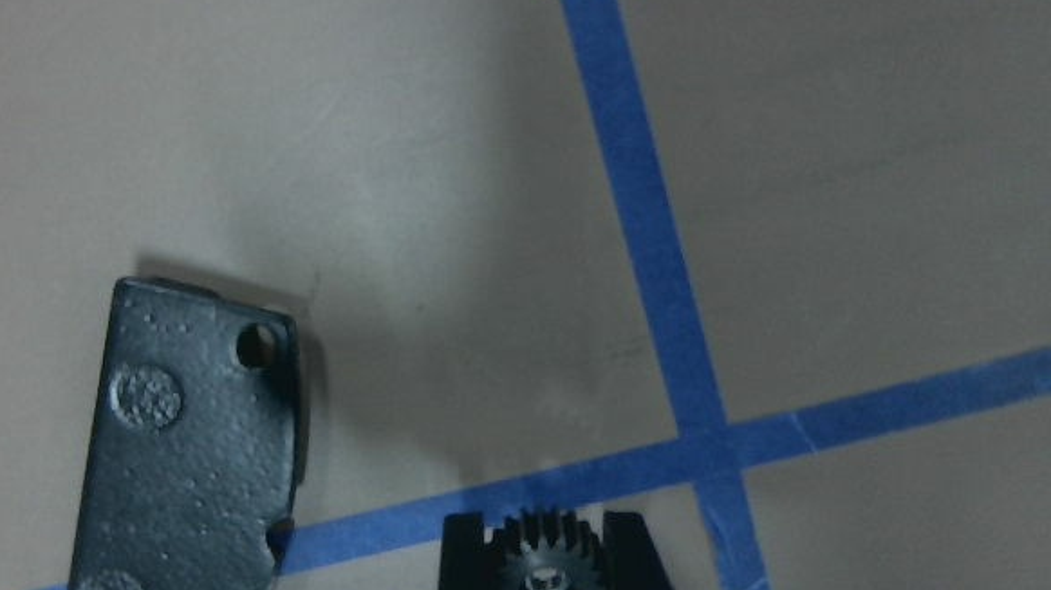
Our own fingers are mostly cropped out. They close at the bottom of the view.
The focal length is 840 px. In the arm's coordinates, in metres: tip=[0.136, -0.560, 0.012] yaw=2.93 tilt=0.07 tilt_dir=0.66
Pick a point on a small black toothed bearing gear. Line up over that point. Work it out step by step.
Small black toothed bearing gear: at (548, 551)
Going straight down, the gripper lands at: (542, 566)
Gap right in the picture ~ 0.001 m
Gap up in the picture ~ 0.010 m
Picture right, in the arm's axes = (cos(yaw), sin(yaw)) = (cos(2.93), sin(2.93)) = (-0.978, 0.210)
Picture up, in the arm's axes = (-sin(yaw), cos(yaw)) = (-0.210, -0.978)
Move = gap right * picture right + gap up * picture up = 0.001 * (-0.978, 0.210) + 0.010 * (-0.210, -0.978) = (-0.003, -0.010) m
New position = tip + move = (0.136, -0.560) + (-0.003, -0.010) = (0.133, -0.570) m
Length of the move = sqrt((-0.003)**2 + (-0.010)**2) = 0.010 m
Lined up before the move (within 0.02 m)? 0.010 < 0.02, so yes
